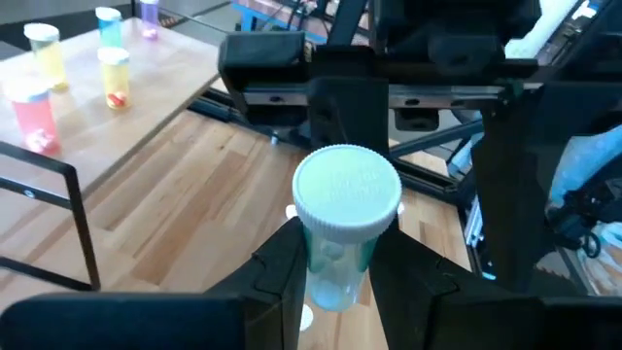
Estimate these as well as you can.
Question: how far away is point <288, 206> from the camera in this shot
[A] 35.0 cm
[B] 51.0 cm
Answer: B

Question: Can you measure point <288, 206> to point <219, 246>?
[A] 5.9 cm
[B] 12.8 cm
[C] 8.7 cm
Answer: B

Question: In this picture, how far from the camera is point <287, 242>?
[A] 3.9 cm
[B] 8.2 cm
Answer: B

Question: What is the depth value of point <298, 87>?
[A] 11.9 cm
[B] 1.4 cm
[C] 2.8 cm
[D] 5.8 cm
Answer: A

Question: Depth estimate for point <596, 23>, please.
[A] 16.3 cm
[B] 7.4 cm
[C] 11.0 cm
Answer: C

